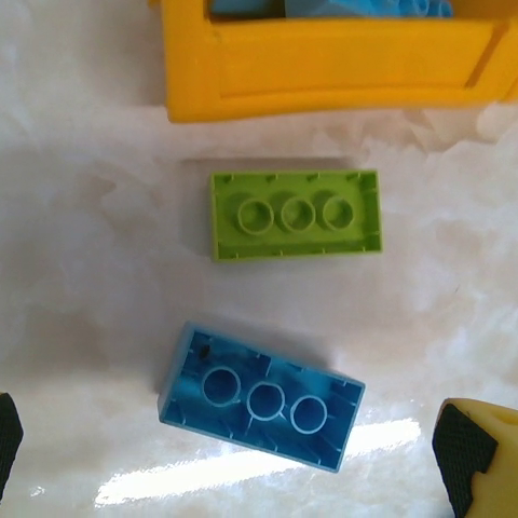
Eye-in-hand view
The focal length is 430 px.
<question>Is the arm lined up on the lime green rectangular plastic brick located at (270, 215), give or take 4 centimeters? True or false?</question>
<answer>True.</answer>
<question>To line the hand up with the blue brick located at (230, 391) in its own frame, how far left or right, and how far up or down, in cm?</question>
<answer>0.2 centimeters right, then 2.7 centimeters down.</answer>
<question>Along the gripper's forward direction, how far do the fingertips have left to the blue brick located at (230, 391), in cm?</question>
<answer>Roughly 3.8 centimeters.</answer>
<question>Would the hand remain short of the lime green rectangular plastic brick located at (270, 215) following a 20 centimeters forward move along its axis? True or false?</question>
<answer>False.</answer>
